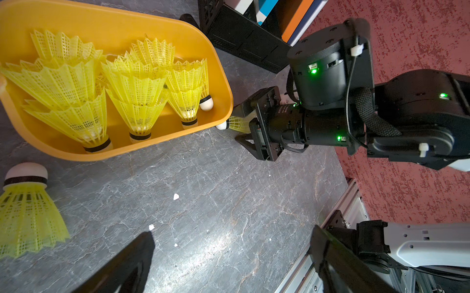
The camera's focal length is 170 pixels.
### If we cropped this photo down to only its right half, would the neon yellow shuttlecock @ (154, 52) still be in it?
no

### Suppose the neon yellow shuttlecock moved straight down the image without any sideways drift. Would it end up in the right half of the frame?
no

